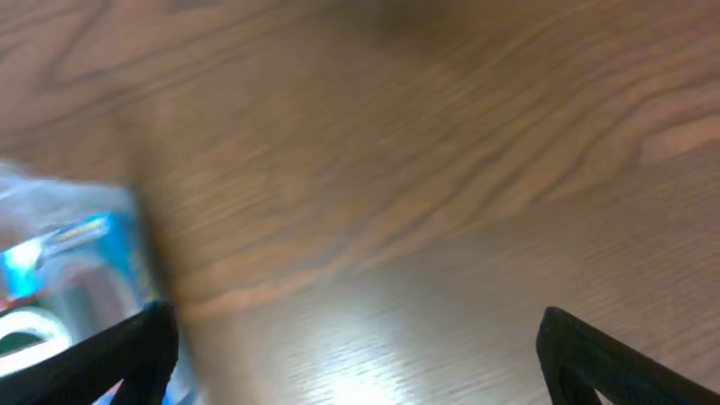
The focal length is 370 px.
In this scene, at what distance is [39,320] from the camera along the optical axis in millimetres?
218

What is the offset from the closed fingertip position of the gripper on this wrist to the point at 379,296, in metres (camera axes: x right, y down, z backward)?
(0.018, 0.039, -0.187)

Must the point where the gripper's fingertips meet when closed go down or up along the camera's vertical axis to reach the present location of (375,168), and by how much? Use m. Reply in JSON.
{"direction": "up", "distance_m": 0.060}

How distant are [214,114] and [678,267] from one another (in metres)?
0.363

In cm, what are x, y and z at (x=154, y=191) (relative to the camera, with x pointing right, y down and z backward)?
(-16.9, -0.8, -30.4)

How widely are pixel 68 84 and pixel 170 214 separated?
0.144 metres

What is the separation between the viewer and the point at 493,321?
0.890 feet

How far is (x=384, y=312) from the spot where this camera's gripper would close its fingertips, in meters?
0.195

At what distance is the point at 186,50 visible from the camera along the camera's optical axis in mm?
296

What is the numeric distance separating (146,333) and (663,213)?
0.314 m

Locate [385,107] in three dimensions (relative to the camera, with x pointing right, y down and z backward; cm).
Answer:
(2.2, -7.1, -27.7)

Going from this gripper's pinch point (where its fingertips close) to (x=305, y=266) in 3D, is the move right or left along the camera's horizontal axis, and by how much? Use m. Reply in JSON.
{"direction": "left", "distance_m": 0.040}

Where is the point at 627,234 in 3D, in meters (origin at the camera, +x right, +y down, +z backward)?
(0.192, 0.024, -0.257)

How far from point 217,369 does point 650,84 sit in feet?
1.288

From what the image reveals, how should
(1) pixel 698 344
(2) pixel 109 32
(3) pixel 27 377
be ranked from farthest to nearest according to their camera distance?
(2) pixel 109 32, (1) pixel 698 344, (3) pixel 27 377

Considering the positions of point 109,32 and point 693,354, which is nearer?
point 693,354

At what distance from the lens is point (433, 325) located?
0.909 ft

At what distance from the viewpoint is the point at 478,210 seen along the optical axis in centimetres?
27.0

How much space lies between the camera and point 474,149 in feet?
0.882

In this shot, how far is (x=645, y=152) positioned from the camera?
253 mm

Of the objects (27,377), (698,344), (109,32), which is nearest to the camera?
(27,377)

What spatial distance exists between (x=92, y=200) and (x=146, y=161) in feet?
0.202

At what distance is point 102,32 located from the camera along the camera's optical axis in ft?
0.998

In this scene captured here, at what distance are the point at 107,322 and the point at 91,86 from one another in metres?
0.200

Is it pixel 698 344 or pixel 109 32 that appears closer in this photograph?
pixel 698 344

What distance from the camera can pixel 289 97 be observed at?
286 millimetres

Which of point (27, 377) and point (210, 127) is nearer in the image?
point (27, 377)
